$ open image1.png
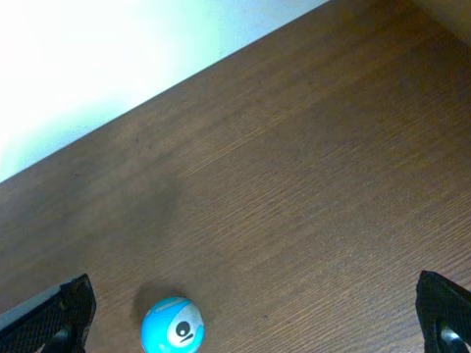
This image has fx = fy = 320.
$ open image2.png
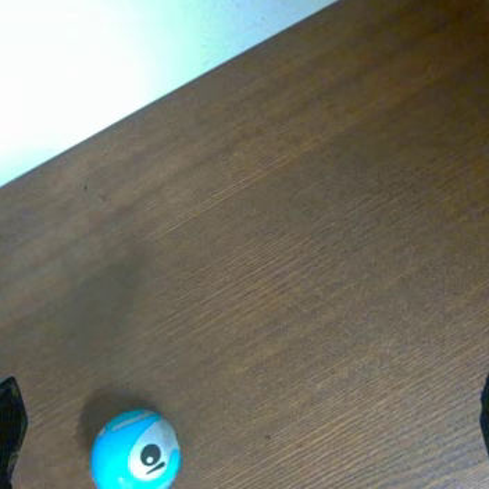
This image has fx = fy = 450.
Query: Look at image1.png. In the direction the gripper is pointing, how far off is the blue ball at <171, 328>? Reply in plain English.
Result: That'd be 12.7 centimeters.
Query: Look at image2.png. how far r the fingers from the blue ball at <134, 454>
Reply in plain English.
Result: The gap is 22.2 centimeters.
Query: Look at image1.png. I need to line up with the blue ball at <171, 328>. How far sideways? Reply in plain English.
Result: Around 6.7 centimeters left.
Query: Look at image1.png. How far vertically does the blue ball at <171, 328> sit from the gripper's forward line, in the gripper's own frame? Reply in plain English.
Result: Looks like 17.0 centimeters down.
